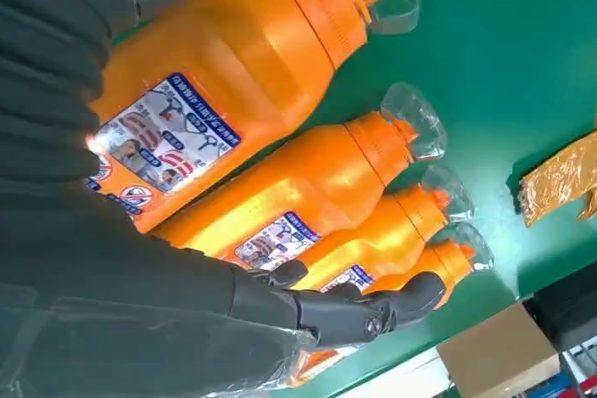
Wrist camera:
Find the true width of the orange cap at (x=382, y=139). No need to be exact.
About 40 mm.
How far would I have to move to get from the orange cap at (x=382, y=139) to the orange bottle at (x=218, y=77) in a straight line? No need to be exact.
About 120 mm apart.
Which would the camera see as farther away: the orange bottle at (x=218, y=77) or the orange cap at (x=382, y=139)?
My answer is the orange cap.
